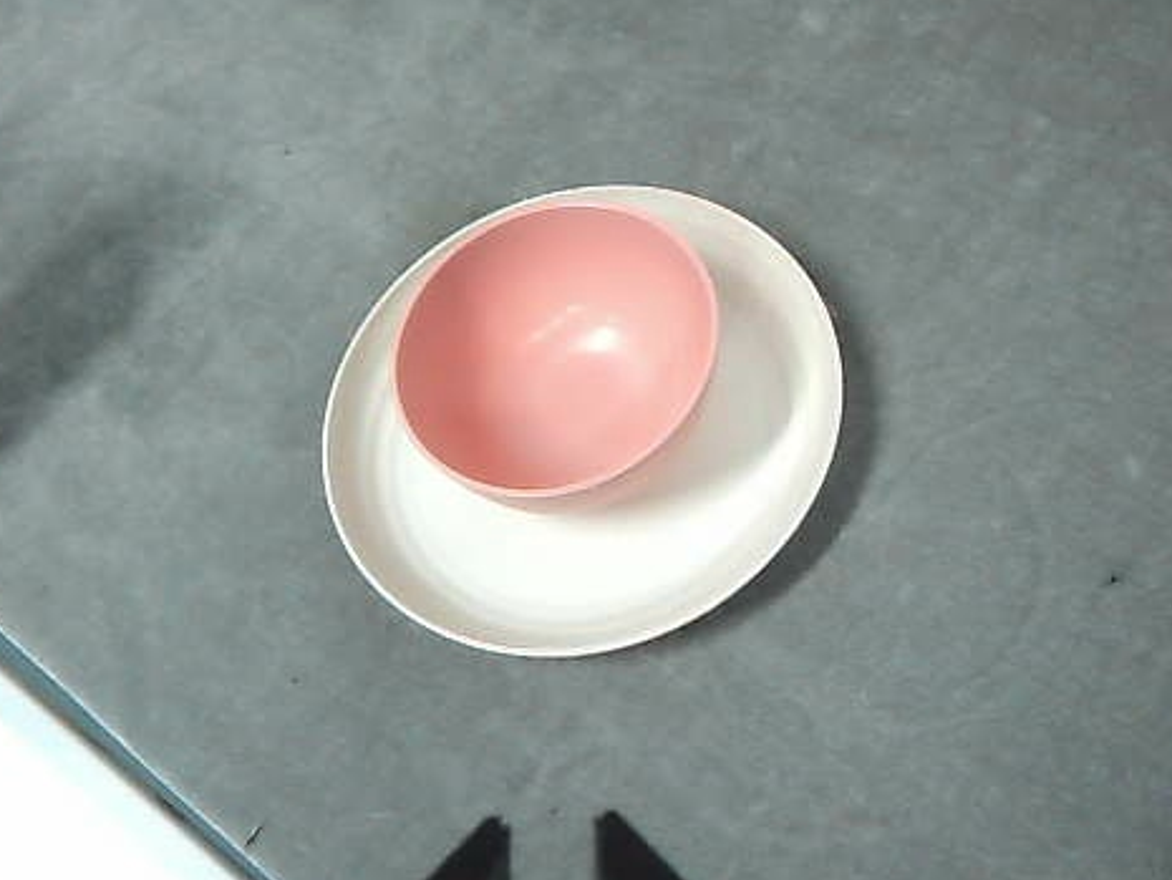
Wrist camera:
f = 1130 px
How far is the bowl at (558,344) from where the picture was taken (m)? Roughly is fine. ~0.46 m.
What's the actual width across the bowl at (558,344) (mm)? ~122 mm.
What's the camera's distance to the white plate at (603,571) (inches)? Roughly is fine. ~17 in.
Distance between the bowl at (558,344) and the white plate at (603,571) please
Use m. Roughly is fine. ~0.10 m.
